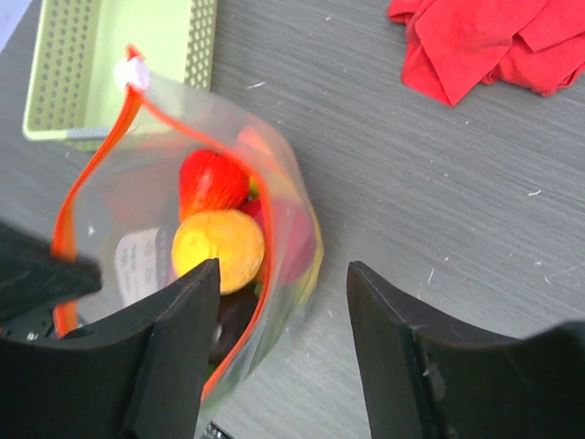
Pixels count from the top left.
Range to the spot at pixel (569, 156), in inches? about 14.4 inches
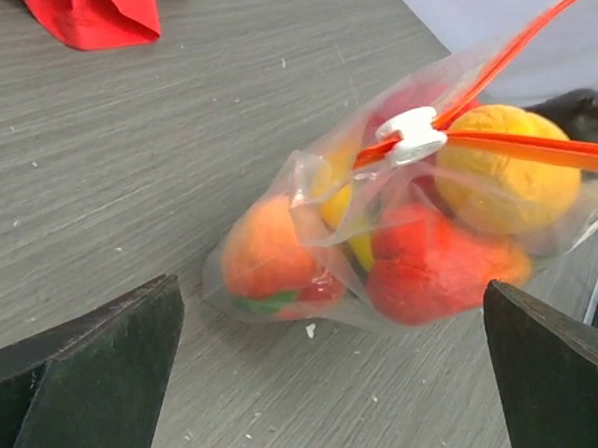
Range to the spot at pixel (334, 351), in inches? about 13.5 inches
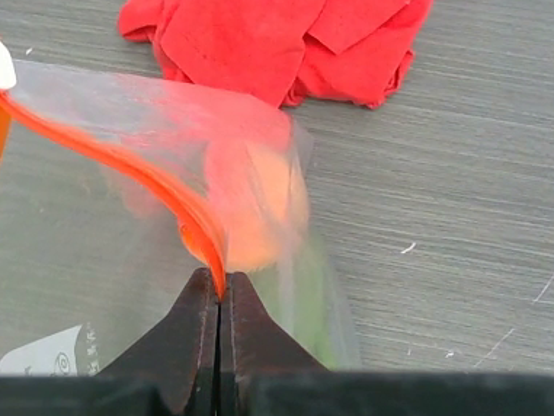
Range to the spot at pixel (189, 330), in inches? about 3.9 inches
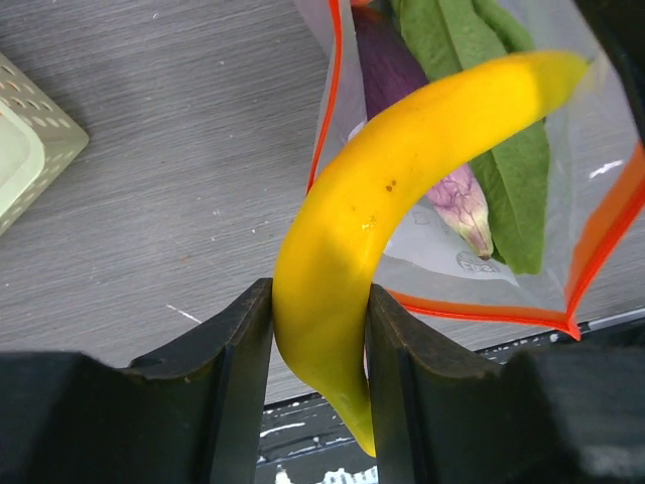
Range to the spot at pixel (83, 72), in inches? about 11.2 inches
